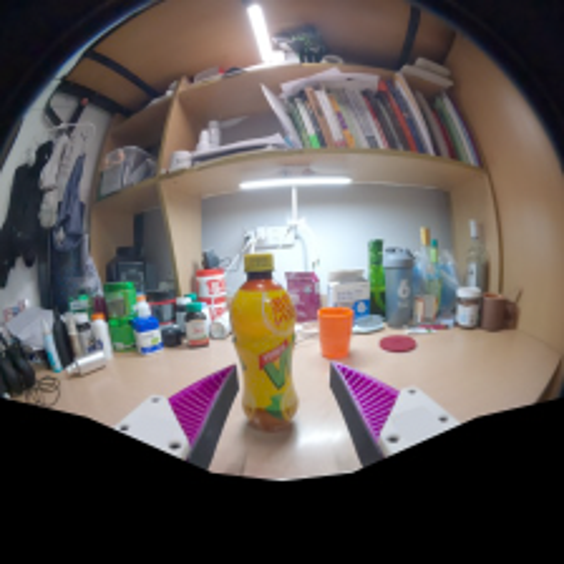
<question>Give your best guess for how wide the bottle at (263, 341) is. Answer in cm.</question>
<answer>5.7</answer>
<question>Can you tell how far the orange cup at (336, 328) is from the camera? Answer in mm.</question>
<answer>409</answer>
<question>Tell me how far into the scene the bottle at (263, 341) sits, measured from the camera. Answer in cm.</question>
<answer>19.8</answer>
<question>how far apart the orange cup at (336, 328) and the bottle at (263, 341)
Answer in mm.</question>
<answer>246</answer>
